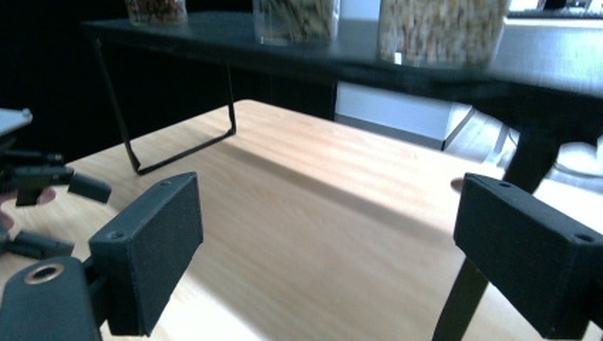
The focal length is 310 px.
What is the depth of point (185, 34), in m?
0.27
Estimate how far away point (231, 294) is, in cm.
29.3
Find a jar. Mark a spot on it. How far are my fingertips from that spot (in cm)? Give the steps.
Where the fingertips would meet: at (325, 188), depth ≈ 11.2 cm
Jar: at (438, 33), depth ≈ 15.2 cm
Ahead = object depth - fingertip depth = 15.2 - 11.2 = 4.0 cm
Right of the fingertips ≈ 5.9 cm
Down from the fingertips ≈ -7.4 cm
Straight-line distance = sqrt(ahead^2 + right^2 + down^2) = sqrt(4.0^2 + 5.9^2 + (-7.4)^2) = 10.3 cm
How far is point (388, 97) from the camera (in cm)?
185.3
